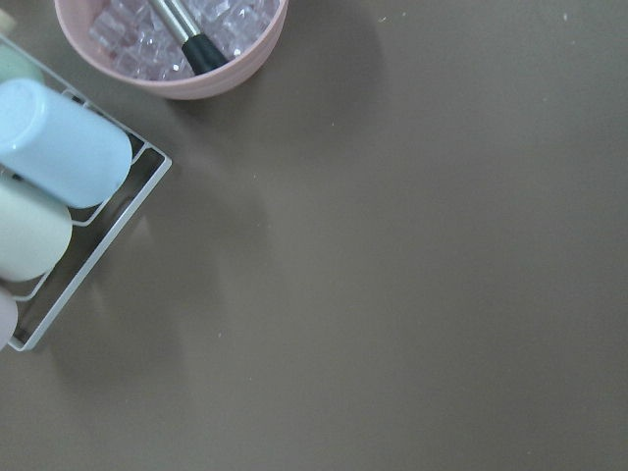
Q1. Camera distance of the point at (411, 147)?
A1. 17.1 in

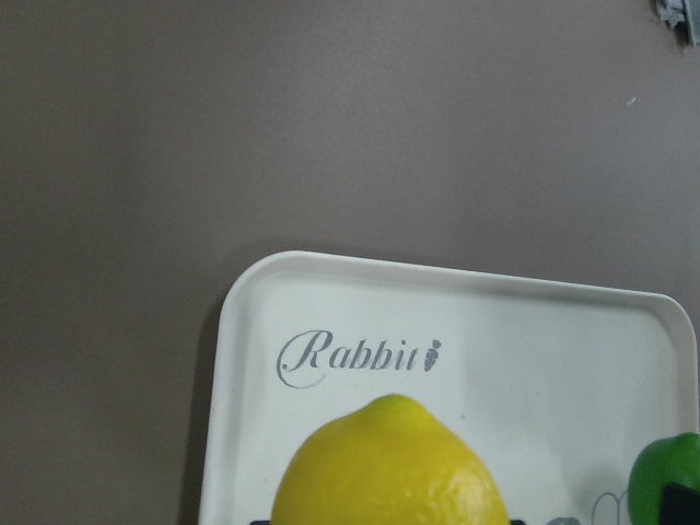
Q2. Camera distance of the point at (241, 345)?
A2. 9.0 in

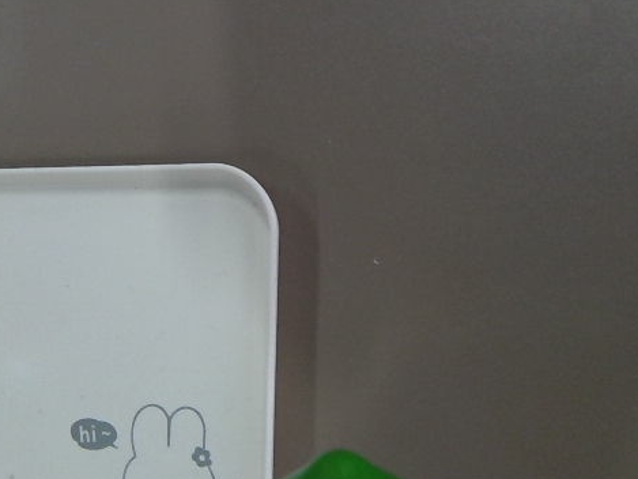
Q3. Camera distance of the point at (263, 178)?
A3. 12.3 in

